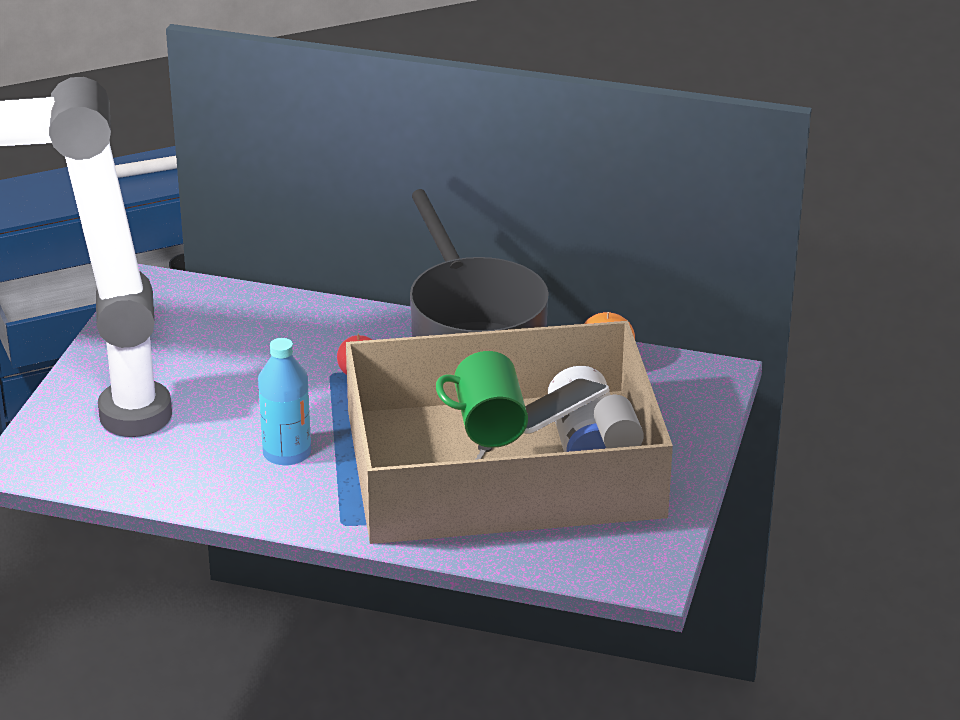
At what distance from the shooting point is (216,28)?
596.7 cm

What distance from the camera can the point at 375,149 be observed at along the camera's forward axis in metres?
3.57

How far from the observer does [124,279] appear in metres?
3.04

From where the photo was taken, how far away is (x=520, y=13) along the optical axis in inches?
243.11

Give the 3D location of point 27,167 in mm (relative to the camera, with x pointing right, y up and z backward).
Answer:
(-1093, 465, -5461)

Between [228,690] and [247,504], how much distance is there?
98.7cm

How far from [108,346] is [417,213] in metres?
0.68

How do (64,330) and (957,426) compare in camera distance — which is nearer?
(64,330)

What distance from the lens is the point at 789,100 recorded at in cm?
576.3

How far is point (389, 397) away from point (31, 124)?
0.64m

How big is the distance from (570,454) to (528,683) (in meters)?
1.12

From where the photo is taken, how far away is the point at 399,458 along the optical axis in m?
3.12

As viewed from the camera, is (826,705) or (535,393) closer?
(535,393)

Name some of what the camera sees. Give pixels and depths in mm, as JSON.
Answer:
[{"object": "mug", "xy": [487, 399], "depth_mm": 2959}, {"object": "phone", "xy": [562, 402], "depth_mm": 3058}]

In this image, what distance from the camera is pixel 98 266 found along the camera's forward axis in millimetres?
3032

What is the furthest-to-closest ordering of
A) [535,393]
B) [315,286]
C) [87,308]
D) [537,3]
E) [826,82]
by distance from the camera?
[537,3]
[826,82]
[87,308]
[315,286]
[535,393]

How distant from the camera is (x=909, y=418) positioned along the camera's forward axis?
4621 millimetres

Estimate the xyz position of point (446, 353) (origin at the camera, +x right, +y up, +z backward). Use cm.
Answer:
(-4.7, 0.9, -317.8)
